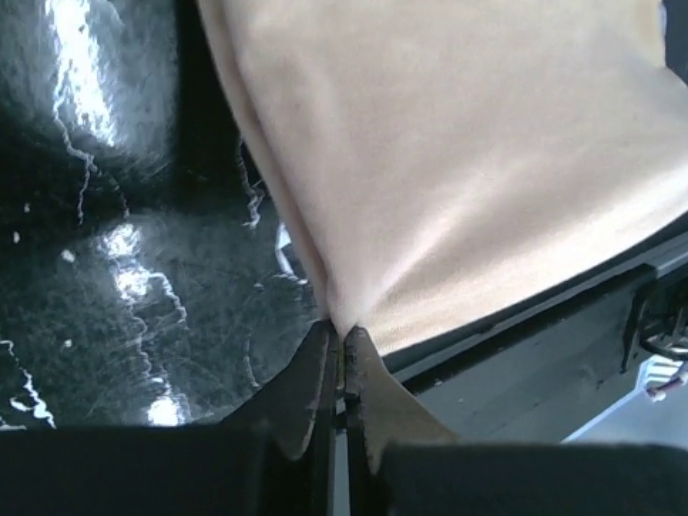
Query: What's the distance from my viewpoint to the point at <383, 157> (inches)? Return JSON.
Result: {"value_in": 7.1}
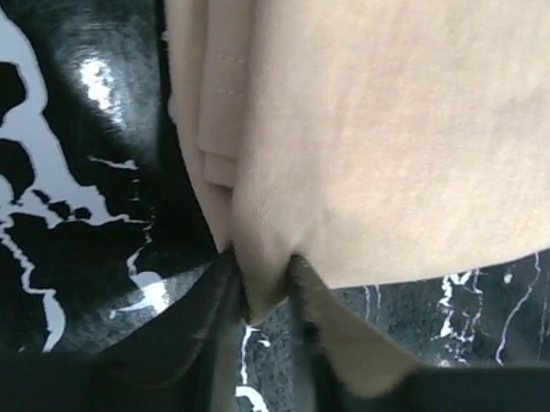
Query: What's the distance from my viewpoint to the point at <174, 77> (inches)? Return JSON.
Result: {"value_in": 5.1}
